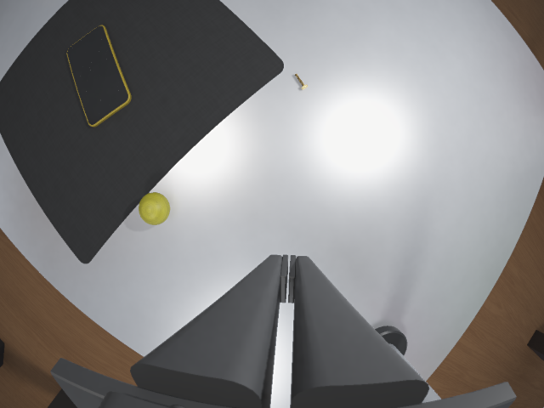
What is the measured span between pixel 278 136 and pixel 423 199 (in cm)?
24.7

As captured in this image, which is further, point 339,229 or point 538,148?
point 538,148

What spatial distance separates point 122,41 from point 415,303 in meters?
0.639

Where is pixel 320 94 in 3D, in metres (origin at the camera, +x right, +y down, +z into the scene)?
(0.066, -0.155, 0.368)

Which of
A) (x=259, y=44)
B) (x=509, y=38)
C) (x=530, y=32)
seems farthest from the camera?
(x=530, y=32)

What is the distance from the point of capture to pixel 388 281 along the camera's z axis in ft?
1.315

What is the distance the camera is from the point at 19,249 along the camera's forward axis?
347mm

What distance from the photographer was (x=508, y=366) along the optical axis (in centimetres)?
126.5

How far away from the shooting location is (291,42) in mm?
358

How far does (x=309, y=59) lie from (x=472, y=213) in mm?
382

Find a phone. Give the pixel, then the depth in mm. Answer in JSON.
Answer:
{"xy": [98, 76], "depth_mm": 330}

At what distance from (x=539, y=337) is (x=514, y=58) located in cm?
212.1

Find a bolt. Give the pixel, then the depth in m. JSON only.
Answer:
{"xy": [299, 79], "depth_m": 0.358}

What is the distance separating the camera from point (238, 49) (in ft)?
1.157

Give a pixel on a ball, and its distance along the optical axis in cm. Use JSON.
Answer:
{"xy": [154, 208], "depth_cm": 32.3}

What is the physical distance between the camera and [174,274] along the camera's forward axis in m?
0.373

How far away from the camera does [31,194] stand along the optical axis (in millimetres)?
343

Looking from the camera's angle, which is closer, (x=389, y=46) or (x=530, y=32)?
(x=389, y=46)

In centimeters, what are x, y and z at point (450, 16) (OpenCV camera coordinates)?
(33.7, -36.8, 37.1)

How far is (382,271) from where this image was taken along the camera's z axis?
0.398 m
